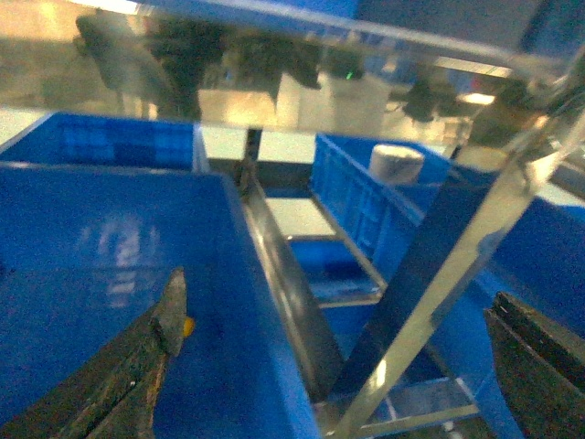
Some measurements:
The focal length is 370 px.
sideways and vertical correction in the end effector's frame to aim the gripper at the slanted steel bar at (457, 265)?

Right by 4.1 in / down by 3.3 in

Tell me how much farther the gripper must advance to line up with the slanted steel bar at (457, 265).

About 5.2 in

